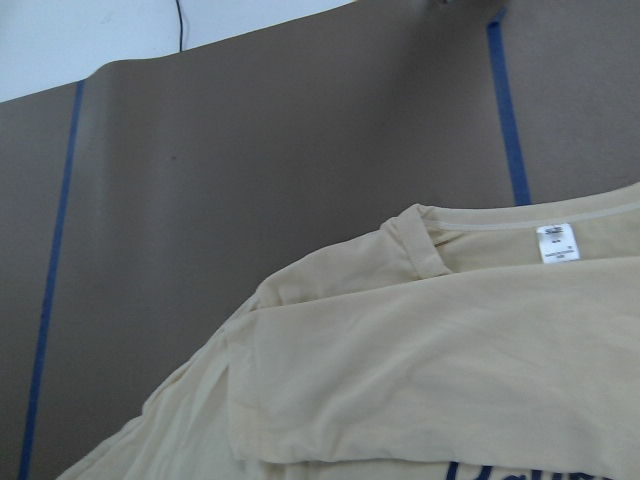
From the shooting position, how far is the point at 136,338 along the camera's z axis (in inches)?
14.21

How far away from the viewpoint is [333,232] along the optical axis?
0.340 metres

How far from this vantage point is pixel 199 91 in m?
0.413

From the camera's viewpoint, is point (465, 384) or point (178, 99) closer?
point (465, 384)

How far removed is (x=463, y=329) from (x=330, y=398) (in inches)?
3.84

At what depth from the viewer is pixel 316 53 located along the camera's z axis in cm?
39.0

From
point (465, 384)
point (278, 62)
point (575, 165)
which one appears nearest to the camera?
point (465, 384)

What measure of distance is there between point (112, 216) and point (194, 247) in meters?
0.090

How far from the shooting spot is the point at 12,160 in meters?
0.455

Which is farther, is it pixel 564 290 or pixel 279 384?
pixel 279 384

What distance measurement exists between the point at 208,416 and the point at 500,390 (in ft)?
0.645

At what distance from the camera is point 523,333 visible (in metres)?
0.283

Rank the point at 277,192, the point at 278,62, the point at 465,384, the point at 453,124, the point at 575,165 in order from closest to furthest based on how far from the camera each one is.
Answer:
the point at 465,384 < the point at 575,165 < the point at 453,124 < the point at 277,192 < the point at 278,62

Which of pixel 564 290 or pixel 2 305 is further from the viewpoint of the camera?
pixel 2 305

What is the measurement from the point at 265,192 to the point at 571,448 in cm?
26.3

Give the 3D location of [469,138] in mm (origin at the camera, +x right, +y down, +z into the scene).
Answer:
(106, -72, 332)

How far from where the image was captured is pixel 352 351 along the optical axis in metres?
0.310

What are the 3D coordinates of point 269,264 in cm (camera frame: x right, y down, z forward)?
(-3.9, 2.0, 34.7)

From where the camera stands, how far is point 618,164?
29.8 cm

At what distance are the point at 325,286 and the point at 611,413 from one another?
0.611ft

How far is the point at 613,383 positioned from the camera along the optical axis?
0.858ft

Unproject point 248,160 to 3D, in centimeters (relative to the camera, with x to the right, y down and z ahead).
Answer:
(-6.0, -6.4, 37.8)

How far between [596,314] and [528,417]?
7.4 centimetres
